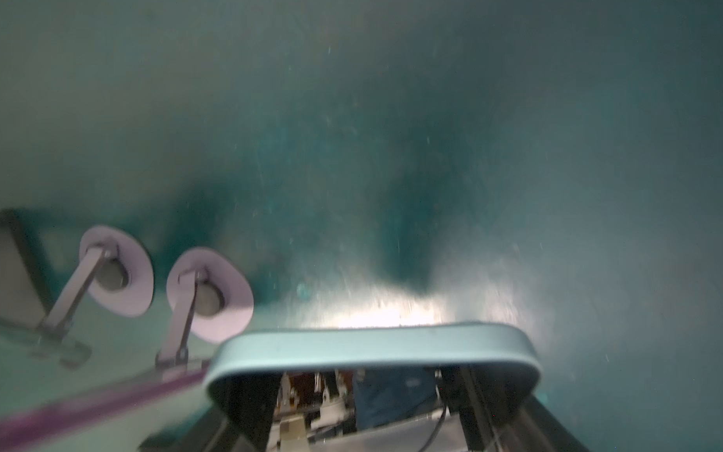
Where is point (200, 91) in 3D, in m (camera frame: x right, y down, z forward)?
(-0.123, -0.097, 0.207)

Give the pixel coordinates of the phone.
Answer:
(374,350)

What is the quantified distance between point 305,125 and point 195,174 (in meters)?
0.105

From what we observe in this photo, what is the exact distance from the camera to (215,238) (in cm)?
23.6

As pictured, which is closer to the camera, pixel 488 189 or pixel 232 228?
pixel 488 189

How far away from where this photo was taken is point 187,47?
0.659 ft

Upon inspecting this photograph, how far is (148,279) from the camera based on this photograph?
10.25 inches

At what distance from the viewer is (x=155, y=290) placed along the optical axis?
264 mm

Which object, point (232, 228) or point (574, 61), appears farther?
point (232, 228)

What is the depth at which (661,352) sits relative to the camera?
177 mm

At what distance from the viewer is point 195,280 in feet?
0.761

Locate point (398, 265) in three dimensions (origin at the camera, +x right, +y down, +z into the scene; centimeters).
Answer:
(3.0, 2.8, 20.5)

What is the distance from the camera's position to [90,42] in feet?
0.712

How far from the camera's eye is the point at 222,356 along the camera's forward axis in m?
0.053

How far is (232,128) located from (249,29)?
67 mm

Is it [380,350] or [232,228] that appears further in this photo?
[232,228]

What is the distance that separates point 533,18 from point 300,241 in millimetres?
212

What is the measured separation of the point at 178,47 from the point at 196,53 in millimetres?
15
